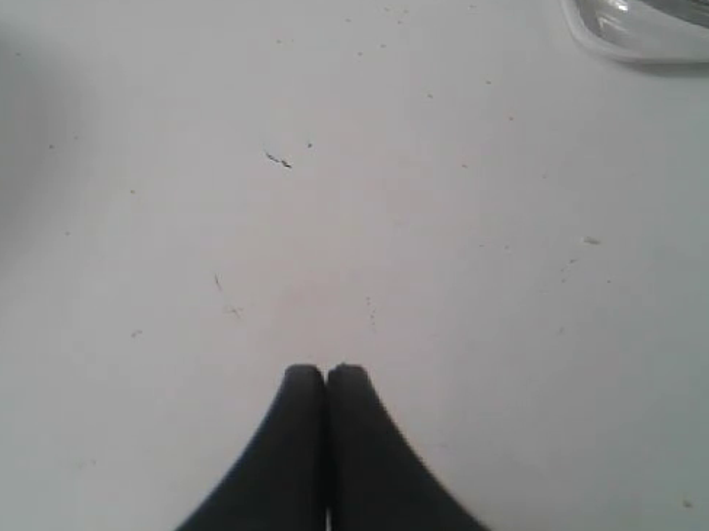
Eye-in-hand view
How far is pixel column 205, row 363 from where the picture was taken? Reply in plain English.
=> The depth of pixel column 205, row 363 is 24.9 cm.
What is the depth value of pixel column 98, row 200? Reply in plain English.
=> The camera is separated from pixel column 98, row 200 by 29.9 cm.
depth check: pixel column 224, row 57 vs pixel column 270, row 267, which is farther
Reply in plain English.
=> Of pixel column 224, row 57 and pixel column 270, row 267, the one farther from the camera is pixel column 224, row 57.
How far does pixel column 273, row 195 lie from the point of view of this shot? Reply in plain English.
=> The camera sees pixel column 273, row 195 at a depth of 30.1 cm.
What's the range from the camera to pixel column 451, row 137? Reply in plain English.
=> From the viewpoint of this photo, pixel column 451, row 137 is 32.5 cm away.
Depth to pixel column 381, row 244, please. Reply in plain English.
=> In this image, the depth of pixel column 381, row 244 is roughly 28.4 cm.
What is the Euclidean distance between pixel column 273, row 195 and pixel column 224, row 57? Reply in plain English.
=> The vector from pixel column 273, row 195 to pixel column 224, row 57 has a length of 10.6 cm.
